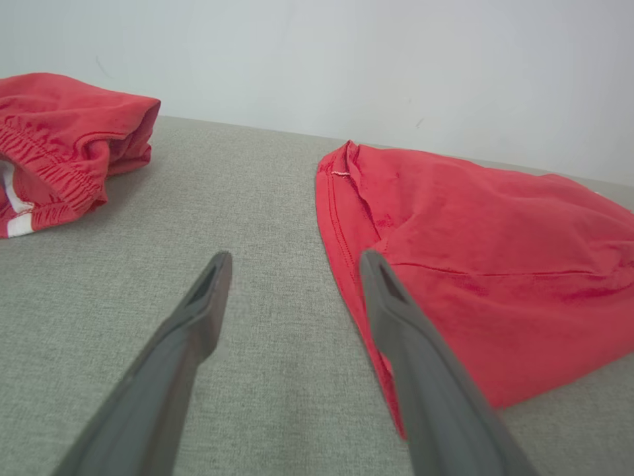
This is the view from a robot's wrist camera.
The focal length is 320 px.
Ranking the bunched garment located at (34, 145) and pixel (247, 198) by distance from the camera, which comes out farther?
Pixel (247, 198)
Ranking pixel (129, 79) and pixel (144, 120) by distance from the camera, which comes out farther?
Pixel (129, 79)
Ranking pixel (26, 432) and pixel (317, 98) by distance from the camera, which comes out farther?
Pixel (317, 98)
For the log: distance between pixel (129, 79) and the bunched garment located at (34, 145) in inches?
Approx. 18.4 inches
Please tell me the depth of pixel (547, 48) as seen from the camera. I need it in inches.
Approx. 22.9 inches
I want to know how far pixel (255, 69) is from the camera. I need it in inches.
Approx. 22.4 inches
